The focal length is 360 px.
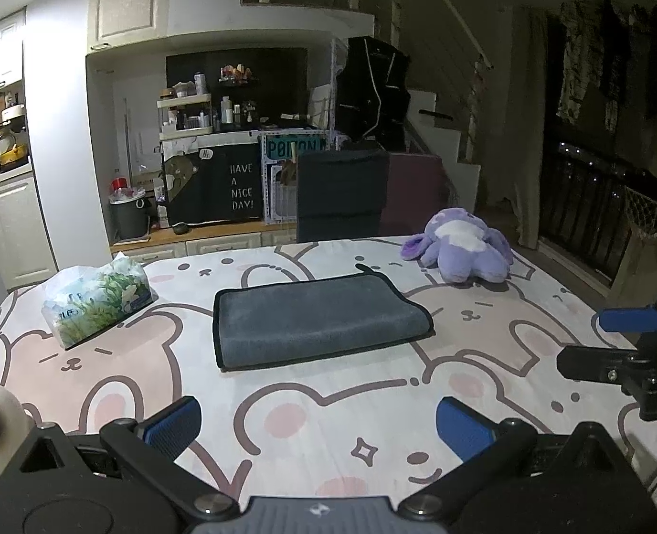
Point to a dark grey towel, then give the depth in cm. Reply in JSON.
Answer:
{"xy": [314, 319], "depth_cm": 50.4}

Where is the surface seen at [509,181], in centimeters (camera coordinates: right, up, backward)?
(171.6, 86.1, -303.4)

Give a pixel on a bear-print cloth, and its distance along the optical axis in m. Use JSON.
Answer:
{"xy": [320, 397], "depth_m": 0.389}

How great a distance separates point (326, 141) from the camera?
2.16 metres

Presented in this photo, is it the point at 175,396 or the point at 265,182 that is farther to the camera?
the point at 265,182

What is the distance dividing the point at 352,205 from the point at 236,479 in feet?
4.10

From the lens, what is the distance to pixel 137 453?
0.228ft

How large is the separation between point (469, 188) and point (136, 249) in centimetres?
238.3

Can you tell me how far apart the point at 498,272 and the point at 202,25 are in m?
1.95

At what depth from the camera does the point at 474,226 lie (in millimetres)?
703

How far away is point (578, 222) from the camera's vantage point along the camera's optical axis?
2493 millimetres

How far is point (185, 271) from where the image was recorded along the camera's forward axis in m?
0.65

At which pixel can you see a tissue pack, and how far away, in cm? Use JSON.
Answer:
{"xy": [97, 297], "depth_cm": 45.4}

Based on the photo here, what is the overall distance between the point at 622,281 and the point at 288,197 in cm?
248.3

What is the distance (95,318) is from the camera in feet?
1.49

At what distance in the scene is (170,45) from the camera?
5.731ft

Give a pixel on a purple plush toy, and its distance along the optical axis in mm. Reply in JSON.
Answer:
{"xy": [460, 247], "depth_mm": 639}

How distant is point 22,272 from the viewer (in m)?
1.82

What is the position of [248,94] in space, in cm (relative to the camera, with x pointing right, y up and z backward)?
(-49.4, 111.4, -204.5)
